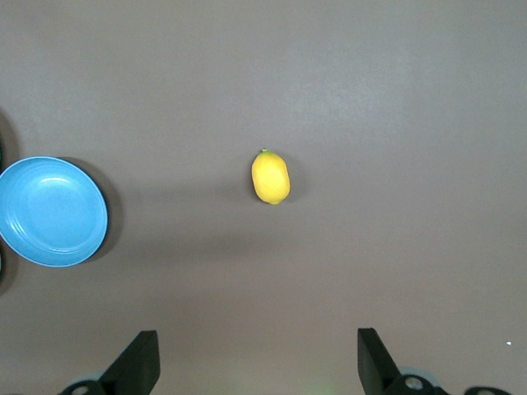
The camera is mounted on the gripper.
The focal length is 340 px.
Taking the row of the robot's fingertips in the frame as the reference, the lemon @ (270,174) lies above it.
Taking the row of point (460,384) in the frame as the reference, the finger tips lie above it.
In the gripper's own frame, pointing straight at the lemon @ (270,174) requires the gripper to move up.
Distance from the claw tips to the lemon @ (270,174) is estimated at 39 centimetres.
